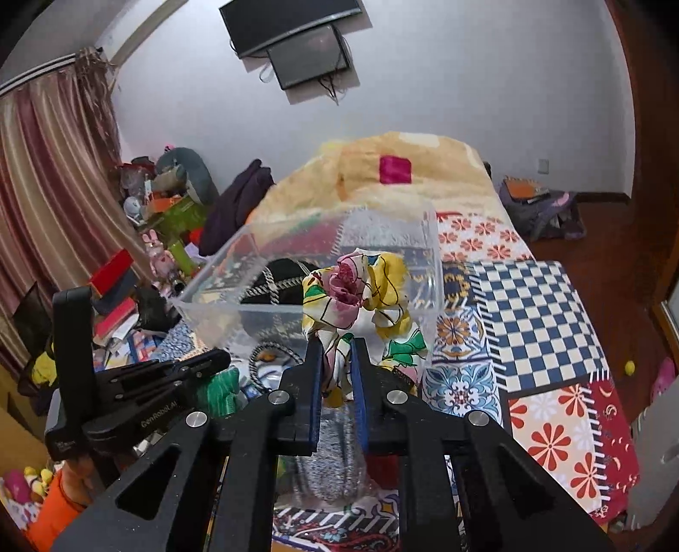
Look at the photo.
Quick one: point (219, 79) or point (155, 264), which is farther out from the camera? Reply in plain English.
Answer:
point (219, 79)
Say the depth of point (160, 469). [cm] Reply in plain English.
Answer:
Maybe 4 cm.
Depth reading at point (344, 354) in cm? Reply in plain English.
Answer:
That's 12 cm.
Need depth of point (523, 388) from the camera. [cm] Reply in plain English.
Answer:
I'd say 16 cm.
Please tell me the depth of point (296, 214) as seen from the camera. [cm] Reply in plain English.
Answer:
I'd estimate 71 cm.
